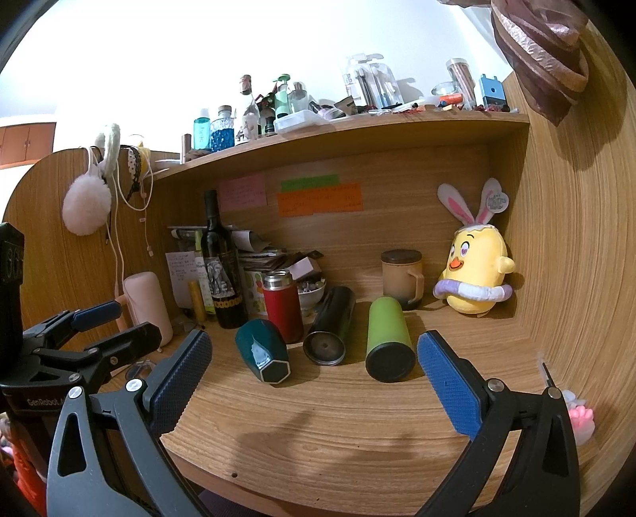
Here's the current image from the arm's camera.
[INFO] depth reading for point <375, 90> (inches): 16.8
[INFO] depth reading for point <270, 366> (inches): 11.8
[INFO] depth reading for point <520, 211> (inches): 12.6
[INFO] depth reading for point <278, 396> (inches): 11.6
[INFO] depth reading for point <508, 279> (inches): 15.3
[INFO] depth reading for point <267, 307> (inches): 16.6
[INFO] point <179, 211> z distance from camera (inches): 23.2
[INFO] point <267, 307>–point <278, 396> distance (inches): 6.5
